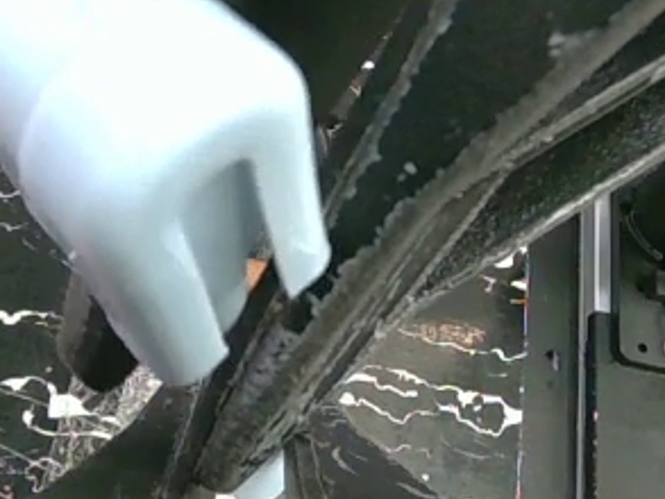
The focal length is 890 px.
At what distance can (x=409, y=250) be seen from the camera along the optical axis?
0.251 ft

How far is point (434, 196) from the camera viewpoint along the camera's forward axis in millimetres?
69

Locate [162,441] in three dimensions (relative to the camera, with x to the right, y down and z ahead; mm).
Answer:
(-20, 22, 101)

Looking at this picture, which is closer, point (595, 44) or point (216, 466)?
point (595, 44)

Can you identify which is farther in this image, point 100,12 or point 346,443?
point 346,443

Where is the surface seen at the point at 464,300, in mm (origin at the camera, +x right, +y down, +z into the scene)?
(79, 31, 544)

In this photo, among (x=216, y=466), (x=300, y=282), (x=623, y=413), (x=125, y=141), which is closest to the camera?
(x=125, y=141)

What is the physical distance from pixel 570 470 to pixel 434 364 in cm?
9.9

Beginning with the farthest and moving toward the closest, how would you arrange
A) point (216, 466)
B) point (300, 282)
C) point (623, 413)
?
point (623, 413) > point (216, 466) > point (300, 282)

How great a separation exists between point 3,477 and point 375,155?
430mm

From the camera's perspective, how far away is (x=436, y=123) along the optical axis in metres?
0.066

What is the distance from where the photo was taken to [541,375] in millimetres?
548

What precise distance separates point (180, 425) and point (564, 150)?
0.180ft

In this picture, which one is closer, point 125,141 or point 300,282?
point 125,141

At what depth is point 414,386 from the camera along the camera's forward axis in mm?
513

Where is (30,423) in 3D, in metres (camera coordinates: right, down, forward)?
(-0.160, 0.092, 0.457)

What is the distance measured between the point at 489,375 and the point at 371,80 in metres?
0.474

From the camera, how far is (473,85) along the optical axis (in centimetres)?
6.4

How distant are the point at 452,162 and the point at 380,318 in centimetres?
3.1

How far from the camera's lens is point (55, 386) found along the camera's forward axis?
1.536 feet

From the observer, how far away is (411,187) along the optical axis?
6.9cm

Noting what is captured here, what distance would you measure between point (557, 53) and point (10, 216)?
19.29 inches

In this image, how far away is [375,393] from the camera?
50.6 centimetres
